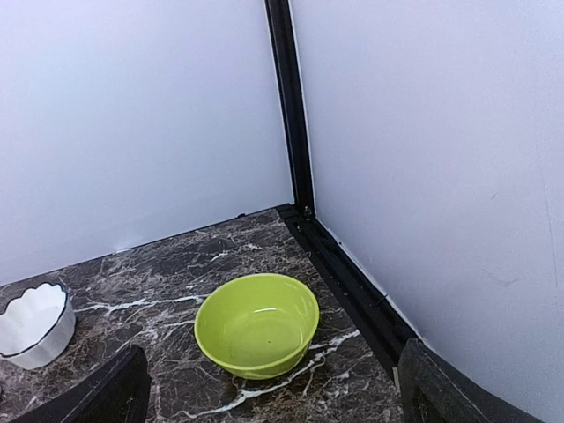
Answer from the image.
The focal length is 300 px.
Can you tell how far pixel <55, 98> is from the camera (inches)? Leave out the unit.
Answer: 14.7
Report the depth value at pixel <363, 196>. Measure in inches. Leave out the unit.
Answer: 14.7
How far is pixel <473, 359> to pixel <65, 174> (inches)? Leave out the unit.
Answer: 24.2
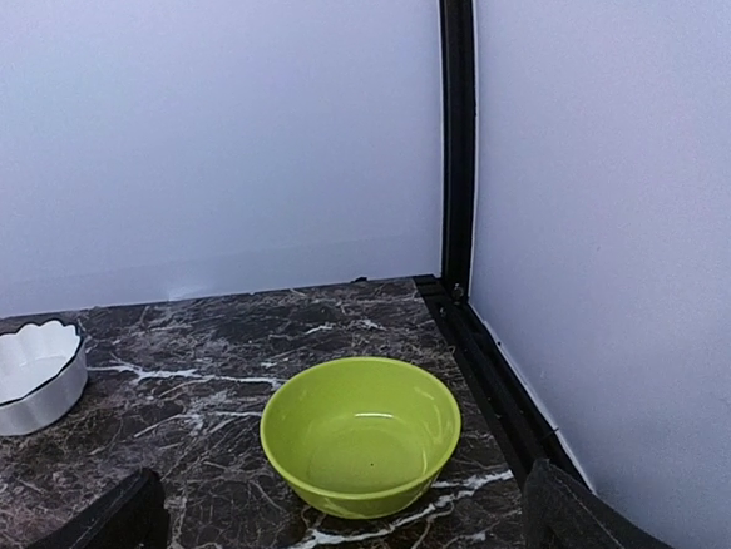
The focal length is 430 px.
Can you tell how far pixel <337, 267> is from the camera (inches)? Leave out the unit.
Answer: 21.0
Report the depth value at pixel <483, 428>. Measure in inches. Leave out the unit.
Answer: 11.2
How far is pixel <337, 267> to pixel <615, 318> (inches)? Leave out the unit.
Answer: 13.7
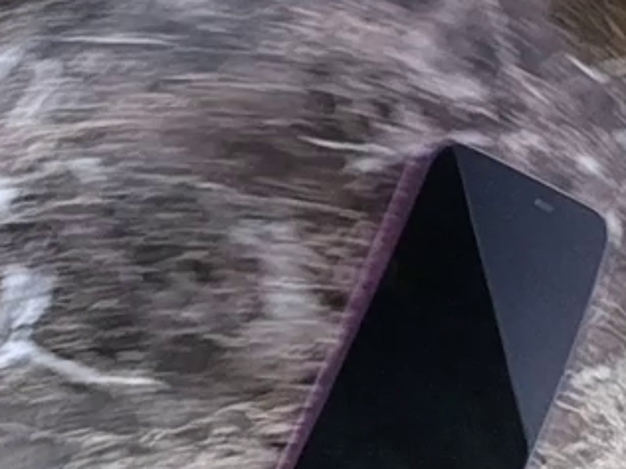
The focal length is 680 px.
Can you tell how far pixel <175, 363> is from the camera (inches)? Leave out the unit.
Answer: 7.7
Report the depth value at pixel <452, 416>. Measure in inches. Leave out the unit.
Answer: 7.7
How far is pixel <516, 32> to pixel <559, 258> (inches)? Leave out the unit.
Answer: 3.3
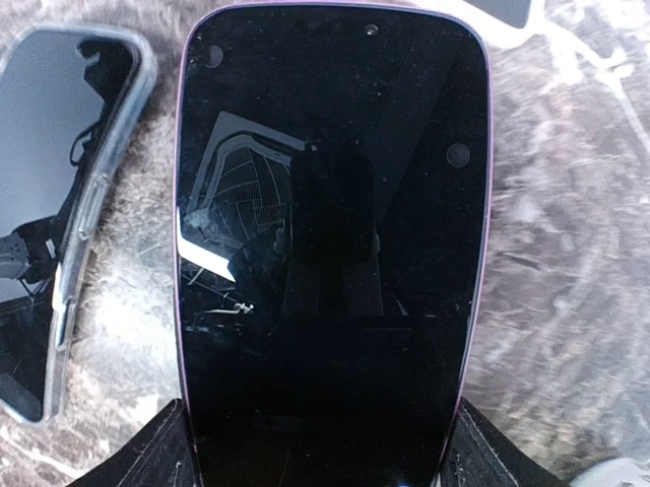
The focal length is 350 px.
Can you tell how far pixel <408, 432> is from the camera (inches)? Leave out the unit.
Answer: 3.1
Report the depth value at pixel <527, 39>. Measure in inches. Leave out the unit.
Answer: 4.2
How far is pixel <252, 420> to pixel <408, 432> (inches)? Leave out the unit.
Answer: 1.6
